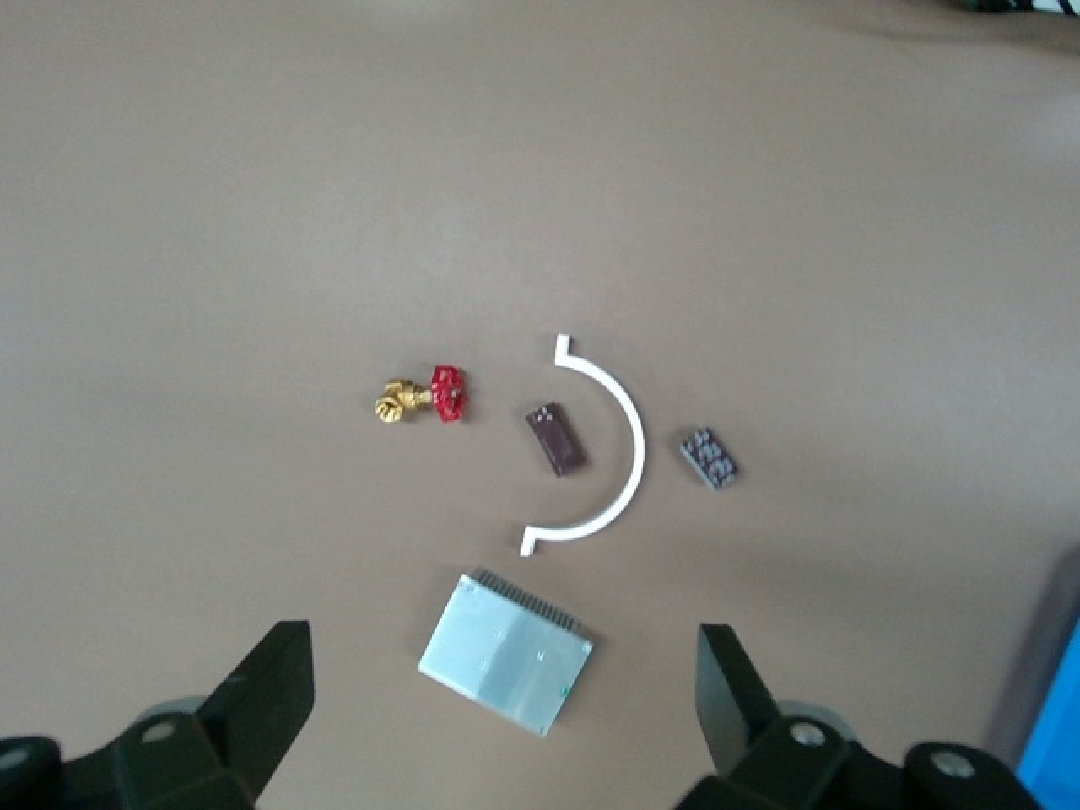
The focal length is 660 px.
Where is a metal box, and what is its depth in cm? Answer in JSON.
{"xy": [508, 650], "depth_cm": 57.6}
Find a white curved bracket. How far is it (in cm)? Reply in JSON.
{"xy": [534, 532], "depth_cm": 58.1}
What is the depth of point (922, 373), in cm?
54.7
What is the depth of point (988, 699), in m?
0.559
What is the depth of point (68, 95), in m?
0.628
